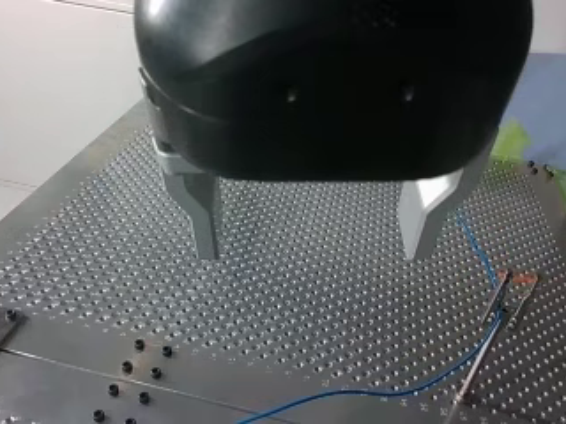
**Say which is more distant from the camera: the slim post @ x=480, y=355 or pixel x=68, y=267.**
As for the slim post @ x=480, y=355 and pixel x=68, y=267, the farther away is pixel x=68, y=267.

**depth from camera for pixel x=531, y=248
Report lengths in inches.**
Pixel x=531, y=248 appears at a camera distance of 32.0 inches.

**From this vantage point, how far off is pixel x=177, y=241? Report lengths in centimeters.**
The distance from the camera to pixel x=177, y=241 is 71.3 centimeters.

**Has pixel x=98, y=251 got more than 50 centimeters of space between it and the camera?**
yes

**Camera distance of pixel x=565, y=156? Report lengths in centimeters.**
From where the picture was taken, pixel x=565, y=156 is about 118.5 centimeters away.

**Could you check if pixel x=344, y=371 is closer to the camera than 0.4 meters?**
no

